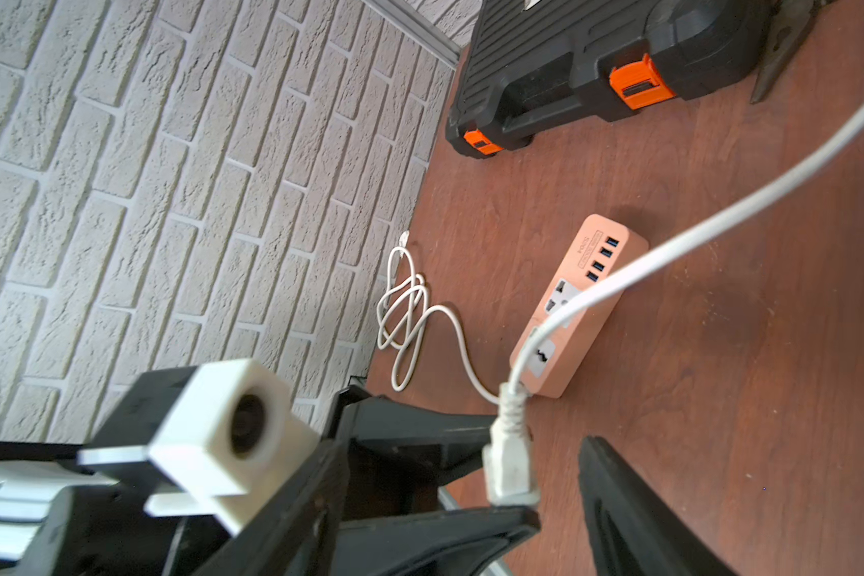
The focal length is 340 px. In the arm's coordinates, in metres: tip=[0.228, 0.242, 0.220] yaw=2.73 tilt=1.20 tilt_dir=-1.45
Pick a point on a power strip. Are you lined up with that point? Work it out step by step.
Power strip: at (608, 246)
Going straight down, the gripper lands at: (743, 461)
Offset right in the image: about -0.043 m
Offset up in the image: about 0.150 m
Image right, in the arm's axes = (cos(yaw), sin(yaw)) = (cos(2.73), sin(2.73)) = (-0.916, 0.400)
Image up, in the arm's axes = (-sin(yaw), cos(yaw)) = (-0.400, -0.916)
Move = offset right * image right + offset up * image up = -0.043 * (-0.916, 0.400) + 0.150 * (-0.400, -0.916) = (-0.021, -0.155) m
New position = tip + move = (0.228, 0.242) + (-0.021, -0.155) = (0.207, 0.087) m
Length of the move = sqrt((-0.021)^2 + (-0.155)^2) = 0.156 m
Lined up (within 0.02 m)? 0.156 >= 0.02, so no
